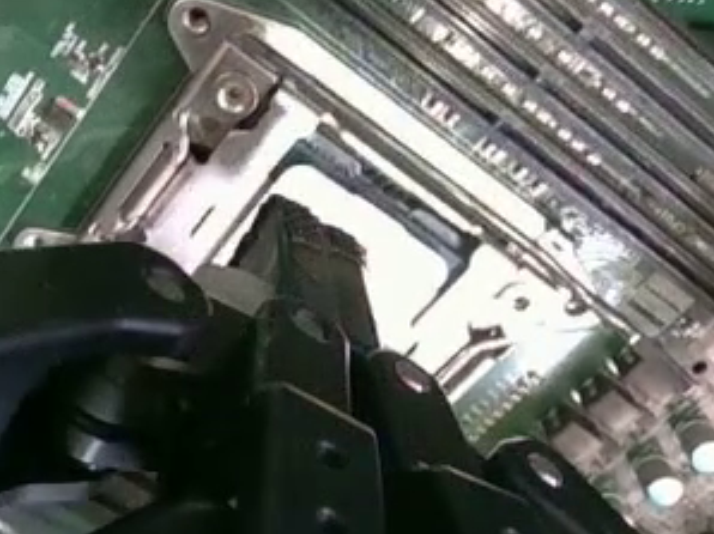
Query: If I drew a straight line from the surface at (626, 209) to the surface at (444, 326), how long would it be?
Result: Around 4.1 centimeters.
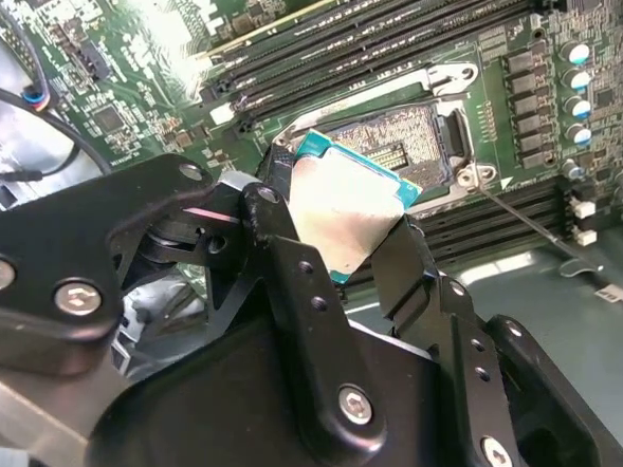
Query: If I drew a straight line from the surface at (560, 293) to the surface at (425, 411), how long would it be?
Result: Around 18.8 centimeters.
